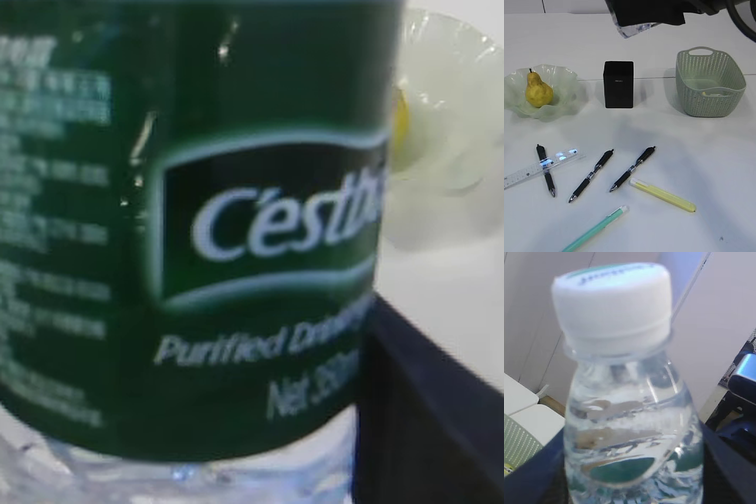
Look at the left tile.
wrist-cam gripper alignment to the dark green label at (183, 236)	Right by 2 mm; up by 35 mm
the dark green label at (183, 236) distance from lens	73 mm
